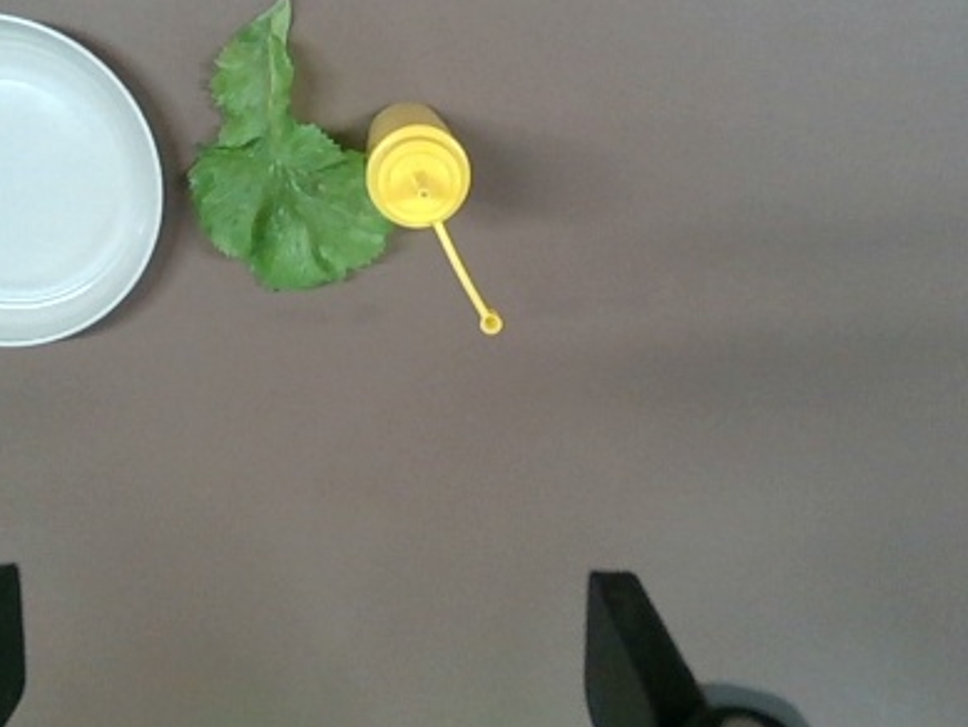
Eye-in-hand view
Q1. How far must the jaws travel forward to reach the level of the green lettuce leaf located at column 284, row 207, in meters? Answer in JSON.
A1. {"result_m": 0.413}

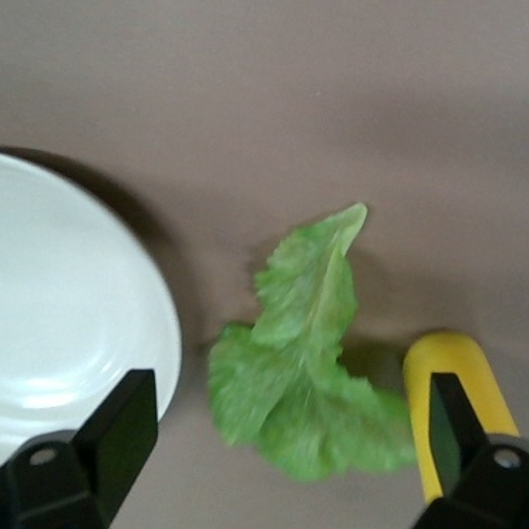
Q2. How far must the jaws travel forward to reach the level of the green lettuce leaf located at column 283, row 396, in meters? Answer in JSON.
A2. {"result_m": 0.137}

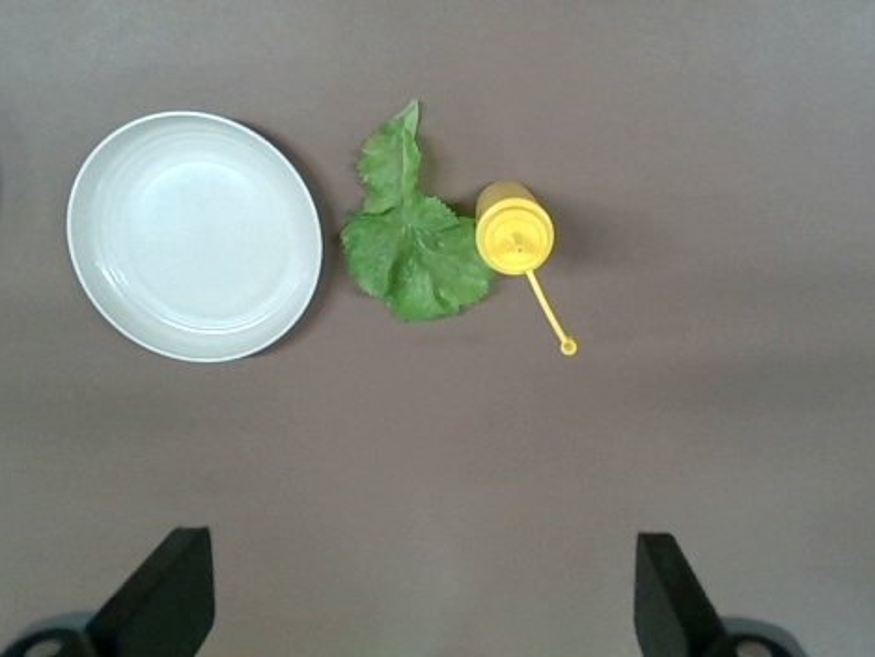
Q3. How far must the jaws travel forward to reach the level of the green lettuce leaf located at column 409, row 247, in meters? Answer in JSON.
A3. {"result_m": 0.412}

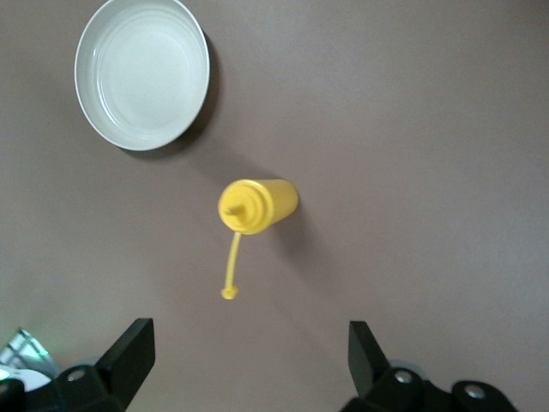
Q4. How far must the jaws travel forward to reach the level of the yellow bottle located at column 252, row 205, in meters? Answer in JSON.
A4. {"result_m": 0.117}

